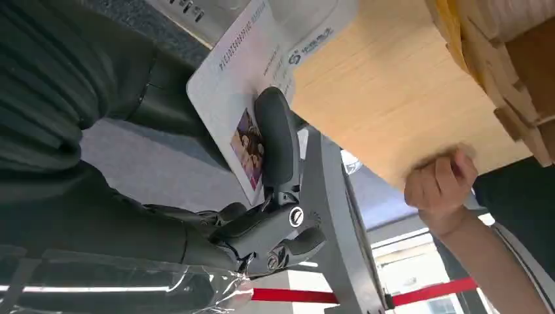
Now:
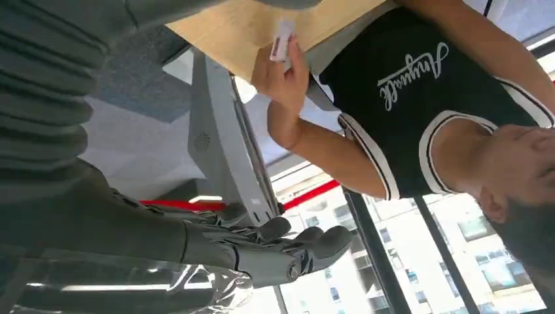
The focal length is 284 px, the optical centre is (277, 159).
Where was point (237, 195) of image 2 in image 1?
[351, 290]
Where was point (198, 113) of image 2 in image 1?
[310, 190]
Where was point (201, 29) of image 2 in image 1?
[389, 159]
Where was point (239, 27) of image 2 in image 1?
[428, 155]
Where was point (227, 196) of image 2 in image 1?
[339, 289]
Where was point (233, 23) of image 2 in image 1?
[424, 152]
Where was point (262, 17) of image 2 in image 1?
[457, 145]
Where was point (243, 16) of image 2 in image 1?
[437, 146]
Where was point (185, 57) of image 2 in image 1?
[300, 134]
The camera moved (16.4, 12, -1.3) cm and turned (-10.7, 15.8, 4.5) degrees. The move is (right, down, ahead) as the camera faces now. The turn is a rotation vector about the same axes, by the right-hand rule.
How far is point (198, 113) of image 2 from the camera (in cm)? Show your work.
In image 1: (310, 190)
Lens distortion: small
With the camera's turn undone = (310, 190) rotated by (10.7, -15.8, -4.5) degrees = (231, 137)
Parallax in x = 231 − 198 = 33 px
Pixels from centre = 231 − 277 = -46 px
Depth = (focal length × move right − pixels from centre × move ahead) / parallax = (284 × 16.4 − (-46) × (-1.3)) / 33 = (4657.6 − 59.8) / 33 = 4597.8 / 33 = 139.3 cm
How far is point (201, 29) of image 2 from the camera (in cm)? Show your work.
In image 1: (389, 159)
Lens distortion: small
With the camera's turn undone = (389, 159) rotated by (10.7, -15.8, -4.5) degrees = (304, 101)
Parallax in x = 304 − 201 = 103 px
Pixels from centre = 304 − 277 = 27 px
Depth = (focal length × move right − pixels from centre × move ahead) / parallax = (284 × 16.4 − 27 × (-1.3)) / 103 = (4657.6 − (-35.1)) / 103 = 4692.7 / 103 = 45.6 cm
